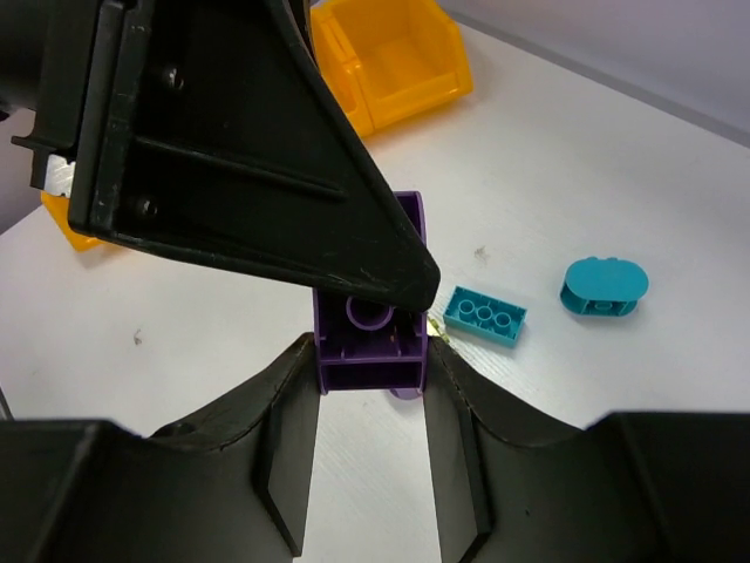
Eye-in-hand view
Input: How far back from the lens is the rounded teal lego at (x=602, y=287)?
Output: 372 mm
Input: Based on this photo, what's the distance between the rounded teal lego at (x=602, y=287) and the purple lego at (x=370, y=345)?
Output: 303 mm
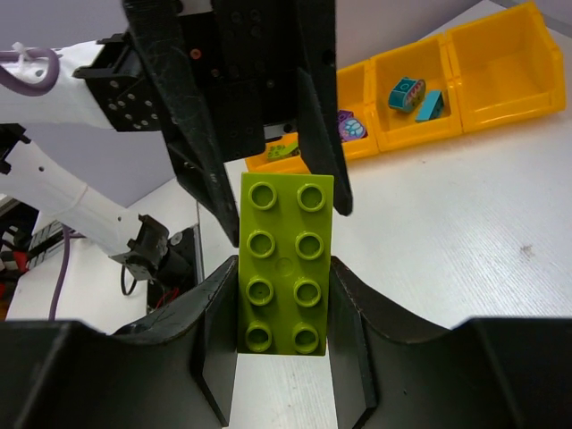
Input: How far back from the lens is the larger lime green brick?
Output: 117 mm
